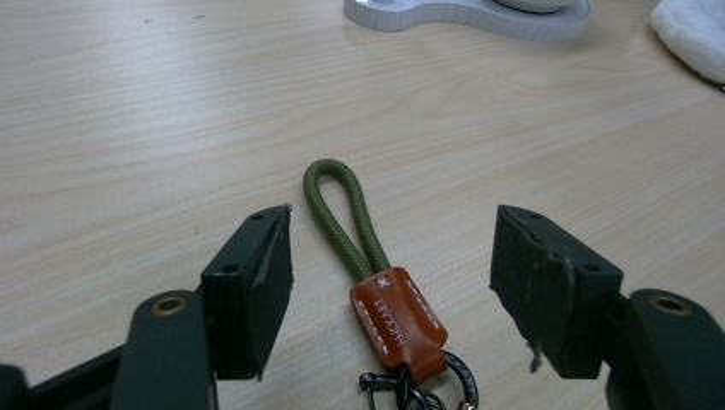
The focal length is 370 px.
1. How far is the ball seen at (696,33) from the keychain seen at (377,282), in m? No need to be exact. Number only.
0.41
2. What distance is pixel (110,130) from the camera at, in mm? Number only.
176
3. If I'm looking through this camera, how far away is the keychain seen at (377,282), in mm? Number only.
132
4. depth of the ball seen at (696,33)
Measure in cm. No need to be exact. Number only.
34
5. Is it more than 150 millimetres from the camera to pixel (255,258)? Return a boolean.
False
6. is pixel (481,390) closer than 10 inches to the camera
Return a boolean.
True
